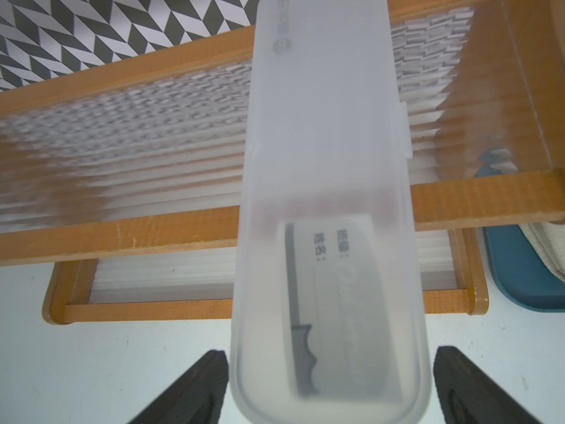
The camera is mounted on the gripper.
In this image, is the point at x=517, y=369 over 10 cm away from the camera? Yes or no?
yes
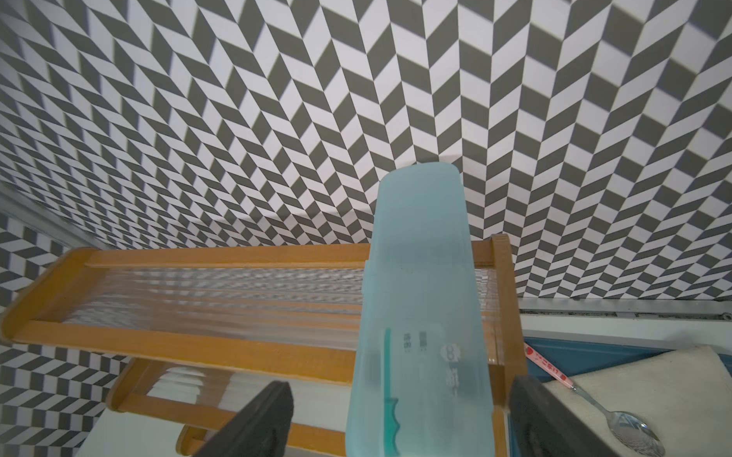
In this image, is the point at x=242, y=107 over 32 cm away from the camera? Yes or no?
no
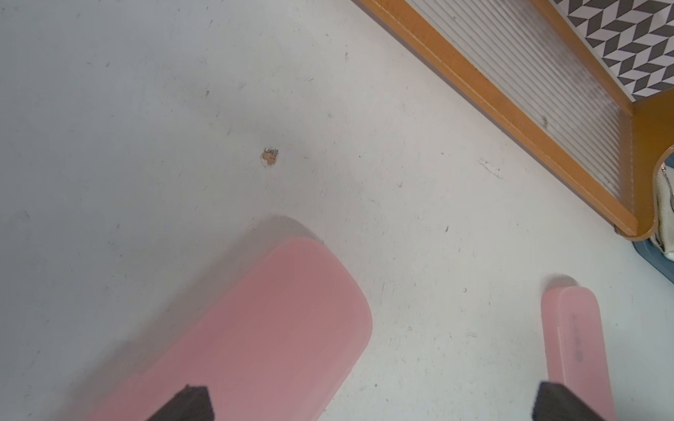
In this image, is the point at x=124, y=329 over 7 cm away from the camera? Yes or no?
yes
